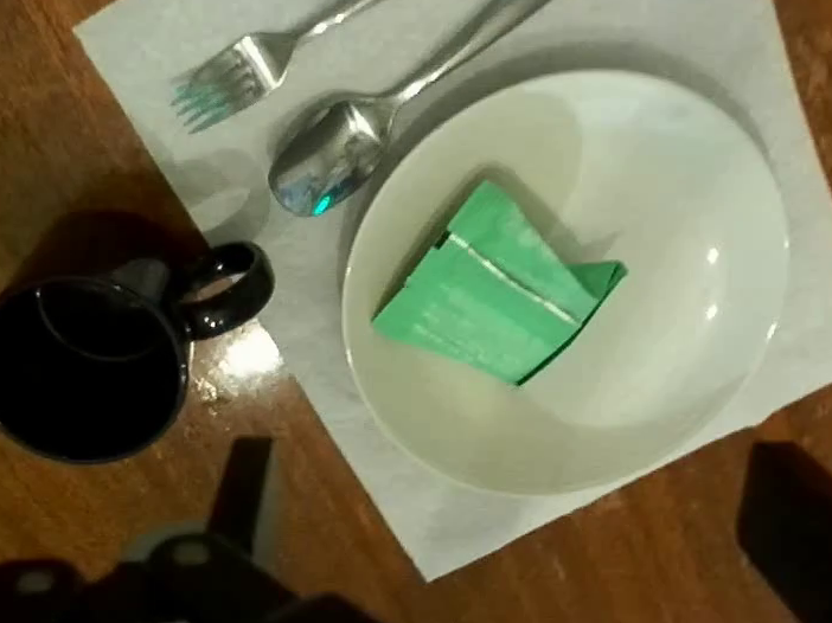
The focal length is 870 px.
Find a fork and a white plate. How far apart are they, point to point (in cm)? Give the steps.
Fork: pixel (243, 72), depth ≈ 37.9 cm
White plate: pixel (633, 169), depth ≈ 41.4 cm
Difference in the image plane ≈ 18.5 cm
Depth difference = 41.4 - 37.9 = 3.5 cm
Distance = √(difference in the image plane² + depth difference²) = √(18.5² + 3.5²) = 18.8 cm
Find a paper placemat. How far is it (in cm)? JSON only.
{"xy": [670, 15], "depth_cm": 39.4}
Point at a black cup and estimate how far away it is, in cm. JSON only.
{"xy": [90, 327], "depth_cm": 41.9}
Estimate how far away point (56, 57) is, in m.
0.377
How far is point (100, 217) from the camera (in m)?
0.406
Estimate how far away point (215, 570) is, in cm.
11.1
